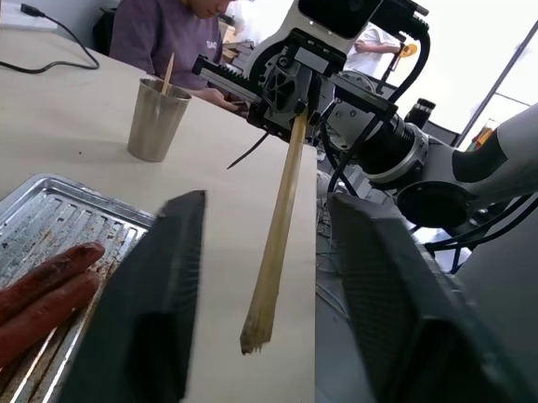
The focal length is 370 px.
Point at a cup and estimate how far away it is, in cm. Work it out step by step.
Position in the image: (159, 112)
Edges: (138, 157), (163, 95)
Size in pixels = √((163 - 138)² + (157 - 95)²) = 67 px
Physical size ≈ 8.0 cm
Distance = focal length · physical size / size in pixels = 370 · 8.0 / 67 = 44.2 cm
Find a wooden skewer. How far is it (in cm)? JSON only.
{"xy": [257, 328], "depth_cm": 8.2}
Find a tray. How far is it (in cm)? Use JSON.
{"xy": [53, 213], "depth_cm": 27.7}
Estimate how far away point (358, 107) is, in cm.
22.0
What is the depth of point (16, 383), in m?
0.168
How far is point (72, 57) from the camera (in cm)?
71.2
